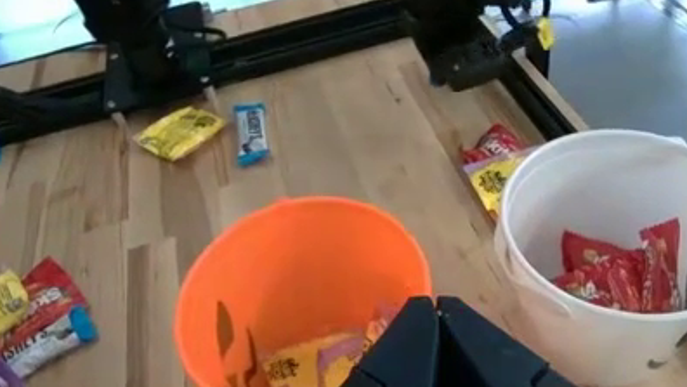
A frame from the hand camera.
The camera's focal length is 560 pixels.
What is the distance between the camera and the spot at pixel (56, 209), in cm? 58.2 centimeters
Give an estimate of the distance between the spot at pixel (163, 96) and the spot at pixel (91, 163). Answer in cm. 11.1 centimeters
Is the spot at pixel (654, 106) set back farther from the camera than the spot at pixel (26, 103)? (Y/N) Y
